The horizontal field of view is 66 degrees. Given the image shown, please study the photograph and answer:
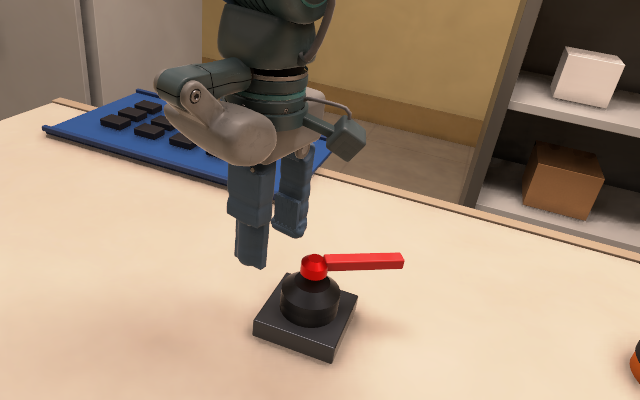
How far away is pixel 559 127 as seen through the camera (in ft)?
5.56

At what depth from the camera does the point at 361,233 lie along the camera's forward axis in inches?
29.59

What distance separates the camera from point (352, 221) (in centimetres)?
77.8

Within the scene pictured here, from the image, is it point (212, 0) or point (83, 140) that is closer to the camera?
point (83, 140)

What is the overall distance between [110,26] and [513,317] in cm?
118.1

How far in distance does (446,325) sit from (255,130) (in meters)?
0.38

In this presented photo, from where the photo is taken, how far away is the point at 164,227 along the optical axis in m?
0.70

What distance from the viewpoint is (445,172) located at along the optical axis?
9.088 ft

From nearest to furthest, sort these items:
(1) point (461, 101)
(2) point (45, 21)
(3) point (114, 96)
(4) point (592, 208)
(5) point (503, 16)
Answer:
(2) point (45, 21) → (3) point (114, 96) → (4) point (592, 208) → (5) point (503, 16) → (1) point (461, 101)

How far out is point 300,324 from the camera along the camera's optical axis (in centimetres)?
53.3

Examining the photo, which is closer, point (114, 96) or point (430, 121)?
point (114, 96)

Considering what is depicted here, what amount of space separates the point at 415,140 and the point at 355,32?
2.530 feet

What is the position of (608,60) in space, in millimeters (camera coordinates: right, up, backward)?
(759, 367, -1303)

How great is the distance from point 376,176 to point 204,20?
1734 millimetres

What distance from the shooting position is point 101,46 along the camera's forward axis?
1267mm

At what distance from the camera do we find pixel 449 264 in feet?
2.33

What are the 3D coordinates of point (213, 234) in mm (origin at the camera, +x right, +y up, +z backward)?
(-151, -49, -702)

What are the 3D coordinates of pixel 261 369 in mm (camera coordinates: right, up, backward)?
(-60, -174, -509)

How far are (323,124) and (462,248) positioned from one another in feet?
1.45

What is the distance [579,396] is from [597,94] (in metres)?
1.05

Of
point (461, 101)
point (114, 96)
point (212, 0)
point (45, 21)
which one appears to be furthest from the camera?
point (212, 0)

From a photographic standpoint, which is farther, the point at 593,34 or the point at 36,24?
the point at 593,34

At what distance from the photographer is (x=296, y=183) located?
47.6 centimetres
